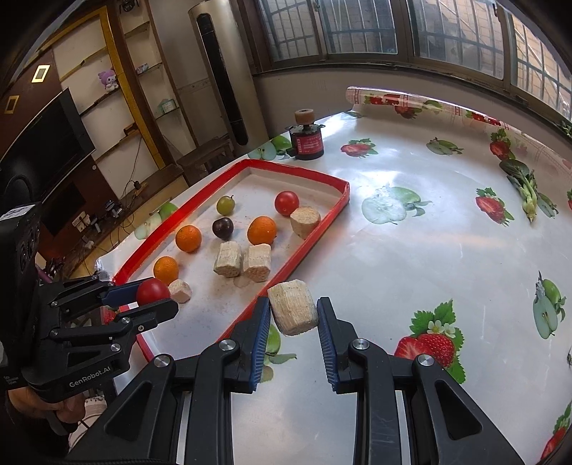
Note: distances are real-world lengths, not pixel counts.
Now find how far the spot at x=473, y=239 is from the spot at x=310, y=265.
approximately 0.2 m

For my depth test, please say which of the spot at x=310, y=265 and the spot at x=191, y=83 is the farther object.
the spot at x=191, y=83

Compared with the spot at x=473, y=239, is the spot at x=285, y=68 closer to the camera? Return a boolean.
false

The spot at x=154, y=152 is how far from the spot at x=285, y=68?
approximately 1.4 m

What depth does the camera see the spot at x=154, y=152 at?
approximately 1.6 m

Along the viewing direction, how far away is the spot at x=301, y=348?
approximately 0.2 m

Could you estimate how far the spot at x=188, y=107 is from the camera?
approximately 1.6 m

